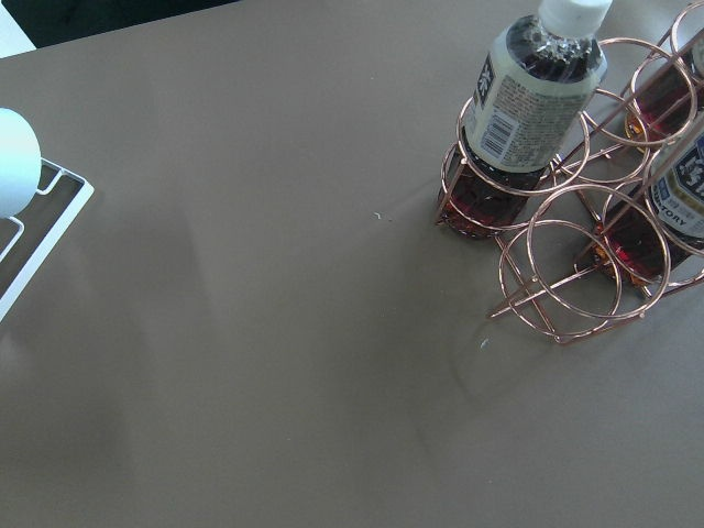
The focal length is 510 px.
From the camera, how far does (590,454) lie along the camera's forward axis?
1.235 ft

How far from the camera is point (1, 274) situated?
1.349 feet

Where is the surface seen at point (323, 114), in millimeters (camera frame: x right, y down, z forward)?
(-26, -139, 466)

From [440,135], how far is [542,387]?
0.232 m

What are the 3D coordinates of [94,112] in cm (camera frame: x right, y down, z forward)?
(-23.4, -14.0, 46.3)

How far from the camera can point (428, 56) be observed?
1.605 ft

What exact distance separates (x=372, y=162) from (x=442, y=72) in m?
0.119

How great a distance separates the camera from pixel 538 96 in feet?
0.876

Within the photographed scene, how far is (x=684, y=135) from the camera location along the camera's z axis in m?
0.284

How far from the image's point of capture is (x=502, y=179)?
0.334 m

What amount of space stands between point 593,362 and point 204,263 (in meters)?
0.319

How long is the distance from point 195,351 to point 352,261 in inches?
5.61

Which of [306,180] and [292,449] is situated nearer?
[292,449]

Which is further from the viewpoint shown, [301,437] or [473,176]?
[301,437]

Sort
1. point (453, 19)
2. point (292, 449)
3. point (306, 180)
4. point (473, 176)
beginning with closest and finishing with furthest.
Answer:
1. point (473, 176)
2. point (292, 449)
3. point (306, 180)
4. point (453, 19)

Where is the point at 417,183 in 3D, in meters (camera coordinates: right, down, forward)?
(0.057, -0.073, 0.446)

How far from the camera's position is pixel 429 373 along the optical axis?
15.49 inches

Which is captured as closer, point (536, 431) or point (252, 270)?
point (536, 431)

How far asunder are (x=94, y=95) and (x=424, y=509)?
17.73 inches

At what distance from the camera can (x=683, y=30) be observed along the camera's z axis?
0.509 meters

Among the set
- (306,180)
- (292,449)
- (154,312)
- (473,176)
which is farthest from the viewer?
(306,180)

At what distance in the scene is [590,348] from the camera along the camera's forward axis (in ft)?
1.321

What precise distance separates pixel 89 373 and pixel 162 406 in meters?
0.063
